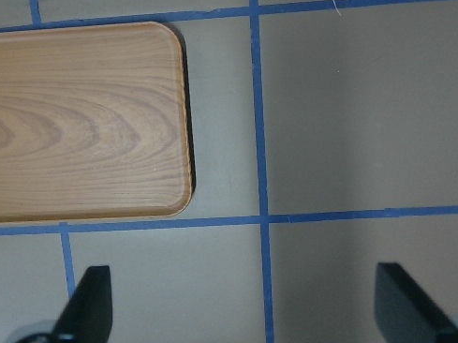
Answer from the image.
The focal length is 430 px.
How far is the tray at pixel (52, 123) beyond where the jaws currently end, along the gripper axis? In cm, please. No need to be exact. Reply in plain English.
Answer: The remaining forward travel before the fingers are even with the tray at pixel (52, 123) is 34 centimetres.
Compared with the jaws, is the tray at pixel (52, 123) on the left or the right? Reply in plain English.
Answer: Compared with the jaws, the tray at pixel (52, 123) is off to the left.
